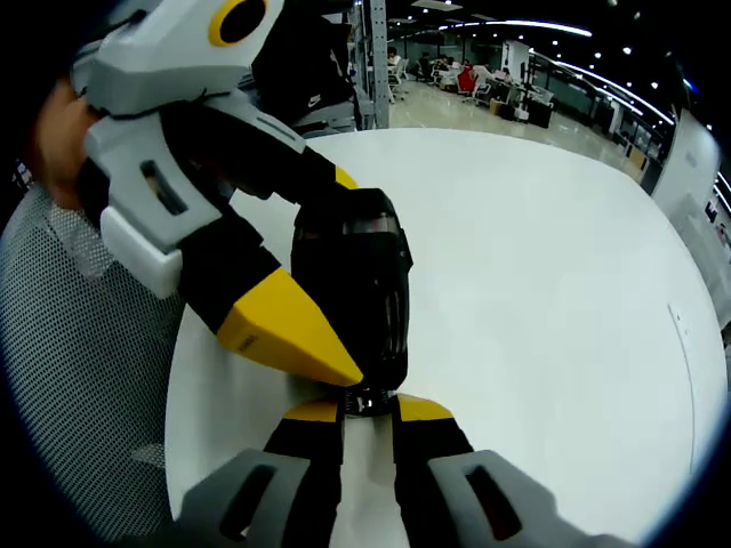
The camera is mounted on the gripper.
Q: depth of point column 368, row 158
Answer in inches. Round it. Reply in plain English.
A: The range from the camera to point column 368, row 158 is 12in.
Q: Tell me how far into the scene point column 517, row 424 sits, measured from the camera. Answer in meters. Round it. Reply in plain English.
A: In this image, the depth of point column 517, row 424 is roughly 0.10m.
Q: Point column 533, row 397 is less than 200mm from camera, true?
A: Yes
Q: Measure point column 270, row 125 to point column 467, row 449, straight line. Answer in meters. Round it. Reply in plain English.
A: The 3D distance between point column 270, row 125 and point column 467, row 449 comes to 0.17m.
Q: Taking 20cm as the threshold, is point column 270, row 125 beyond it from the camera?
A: No
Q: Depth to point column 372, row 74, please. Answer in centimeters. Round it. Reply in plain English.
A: The z-distance from the camera to point column 372, row 74 is 62cm.
